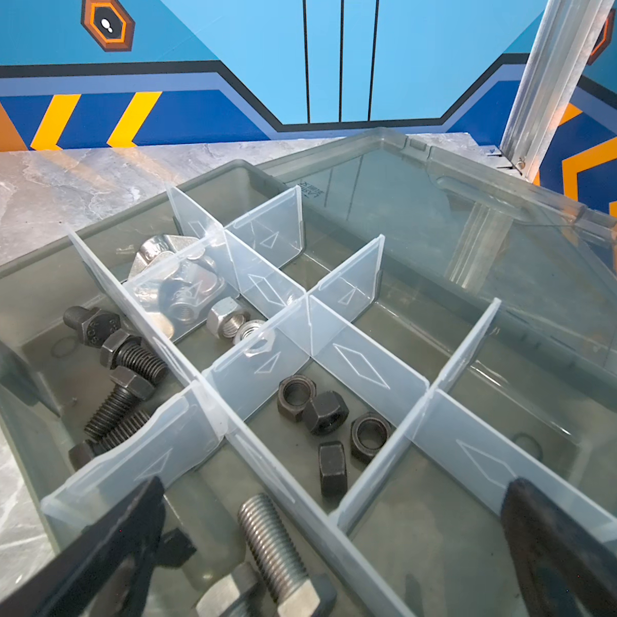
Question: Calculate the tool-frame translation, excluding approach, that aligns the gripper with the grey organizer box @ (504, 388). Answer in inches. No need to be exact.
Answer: right: 4 in, then down: 2 in

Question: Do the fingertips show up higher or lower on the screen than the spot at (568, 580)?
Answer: higher

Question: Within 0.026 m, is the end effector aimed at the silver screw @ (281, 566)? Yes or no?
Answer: no

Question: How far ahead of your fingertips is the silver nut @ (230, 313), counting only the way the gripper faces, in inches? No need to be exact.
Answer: 5 in

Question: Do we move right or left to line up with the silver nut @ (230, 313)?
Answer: left

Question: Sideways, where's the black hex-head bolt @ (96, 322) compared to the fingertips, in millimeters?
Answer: left: 139 mm

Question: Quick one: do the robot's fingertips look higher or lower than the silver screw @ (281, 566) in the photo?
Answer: higher

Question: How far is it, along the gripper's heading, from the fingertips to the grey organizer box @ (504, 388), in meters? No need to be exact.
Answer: 0.10 m

